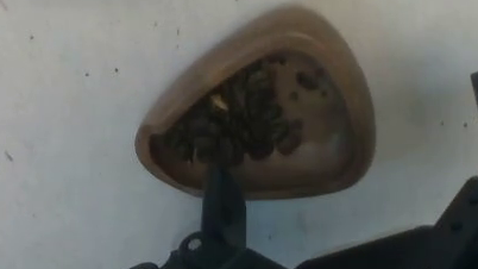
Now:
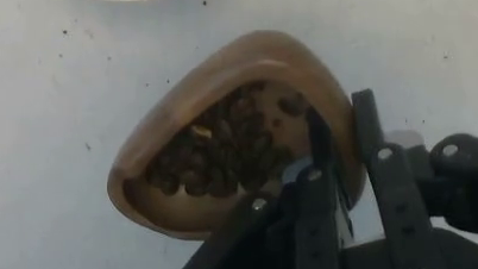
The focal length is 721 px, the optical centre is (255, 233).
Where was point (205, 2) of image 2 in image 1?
out of view
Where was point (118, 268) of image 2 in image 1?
out of view
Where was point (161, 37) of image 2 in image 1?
[105, 8]
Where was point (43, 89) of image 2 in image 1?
out of view
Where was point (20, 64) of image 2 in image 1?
out of view
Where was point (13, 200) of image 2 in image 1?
out of view
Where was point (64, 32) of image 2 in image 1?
out of view
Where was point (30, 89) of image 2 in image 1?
out of view
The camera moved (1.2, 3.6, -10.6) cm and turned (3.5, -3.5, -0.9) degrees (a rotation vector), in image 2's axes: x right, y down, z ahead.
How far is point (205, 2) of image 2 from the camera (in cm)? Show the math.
Same point in image 1: out of view, so can't triangulate
Depth ~ 37.5 cm
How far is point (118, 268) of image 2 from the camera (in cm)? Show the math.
Same point in image 1: out of view, so can't triangulate
Depth ~ 49.2 cm
